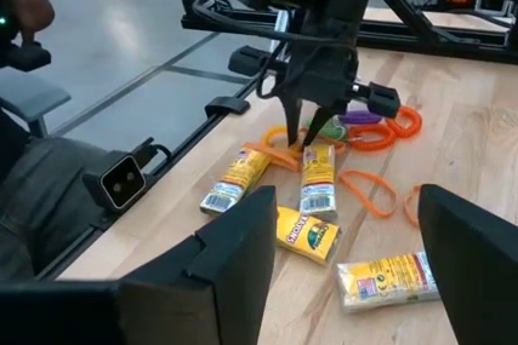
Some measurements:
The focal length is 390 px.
In its own frame, the gripper should go toward the long yellow packet at (392, 281) by 5.2 cm to the right and 15.2 cm down.
The axial distance from the jaws to the long yellow packet at (392, 281) is 14.1 cm.
Counting only the direction the gripper points, the barcode at (322, 202) is ahead of the jaw tips by 22.4 cm.
